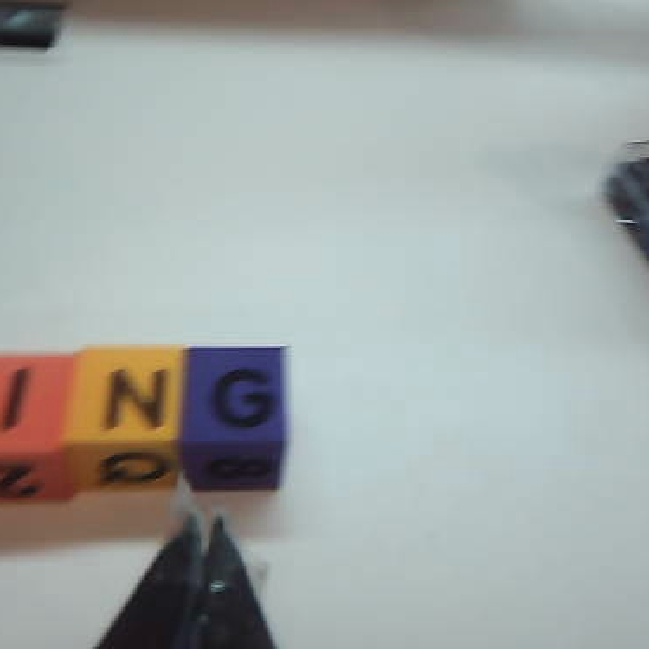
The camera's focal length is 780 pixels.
Measured against the claw, the orange block at 127,397 lies left.
In the gripper's forward direction, the gap from the tips to the purple end block at 234,397 measures 0.213 m.
Measured along the approach axis, the fingertips are short of the orange block at 127,397 by 0.210 m.
